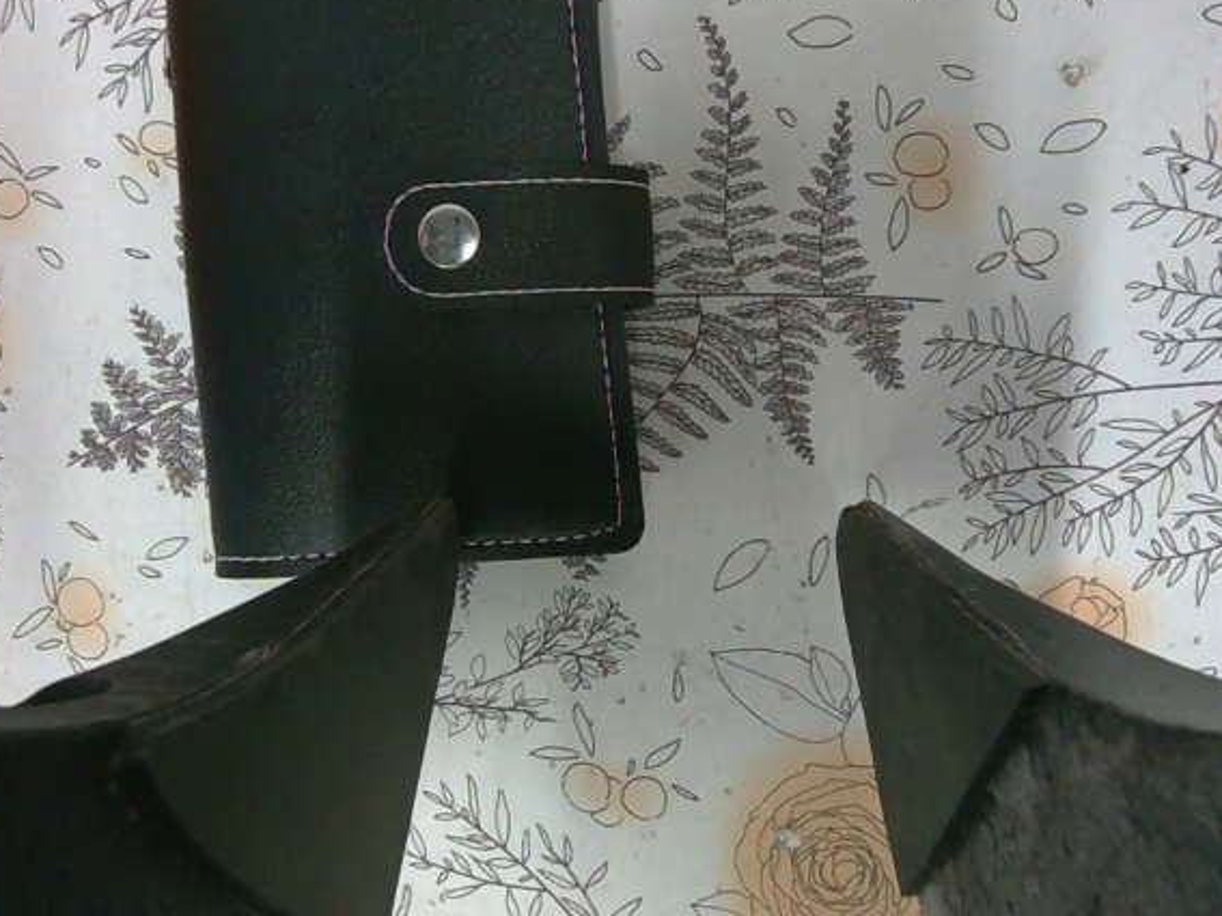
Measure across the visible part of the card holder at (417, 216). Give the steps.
Physical size ≈ 7.9 cm
Opposite edges: (183, 253), (647, 215)
Apparent size = √((647 − 183)² + (253 − 215)²) = 466 px
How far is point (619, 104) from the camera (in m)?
0.163
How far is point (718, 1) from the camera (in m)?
0.159
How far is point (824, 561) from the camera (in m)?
0.161
